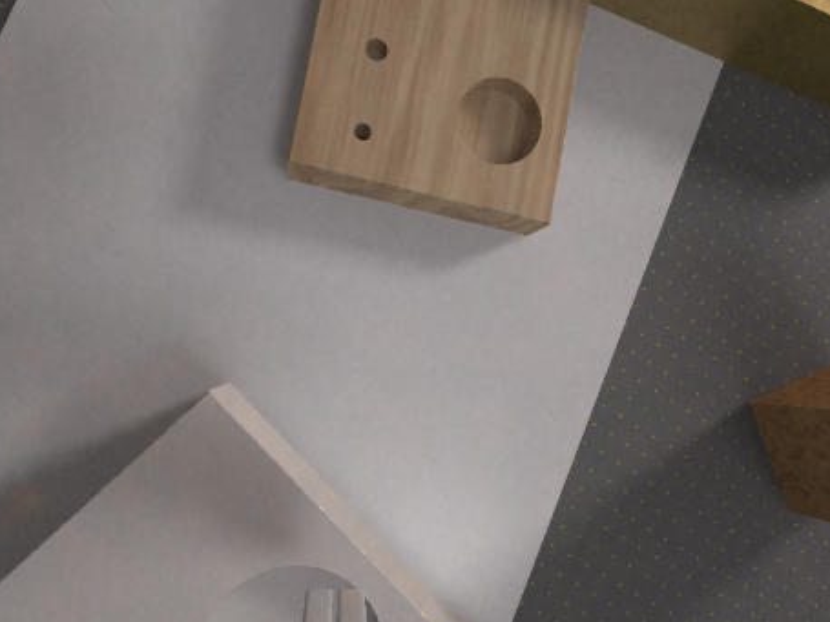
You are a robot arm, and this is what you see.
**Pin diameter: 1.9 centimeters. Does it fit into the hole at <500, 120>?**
yes

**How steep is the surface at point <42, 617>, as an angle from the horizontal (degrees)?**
0 degrees

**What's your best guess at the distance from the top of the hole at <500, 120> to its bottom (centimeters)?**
1.0 centimeters

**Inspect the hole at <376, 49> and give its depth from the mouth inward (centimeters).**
0.8 centimeters

